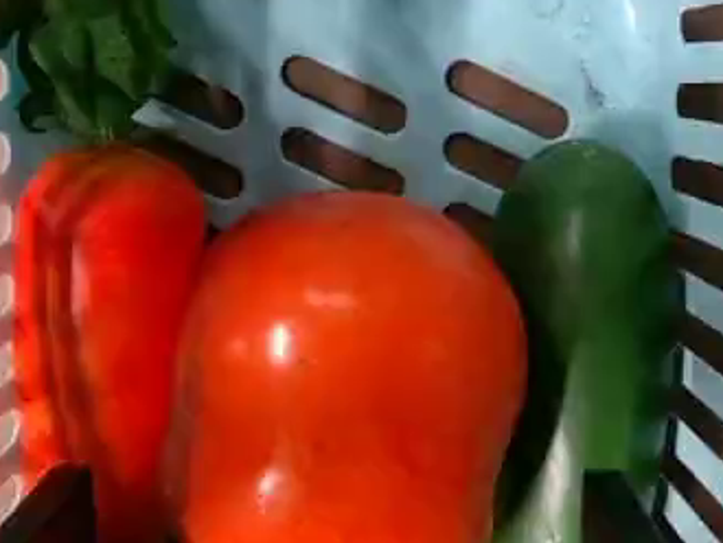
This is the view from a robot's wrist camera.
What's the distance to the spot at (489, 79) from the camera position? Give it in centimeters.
20.8 cm
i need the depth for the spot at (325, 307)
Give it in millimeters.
151 mm
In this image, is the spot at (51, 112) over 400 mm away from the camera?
no
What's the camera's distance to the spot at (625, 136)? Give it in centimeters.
20.3 cm
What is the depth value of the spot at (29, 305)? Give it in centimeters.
18.6 cm
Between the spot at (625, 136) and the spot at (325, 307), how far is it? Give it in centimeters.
9.7 cm
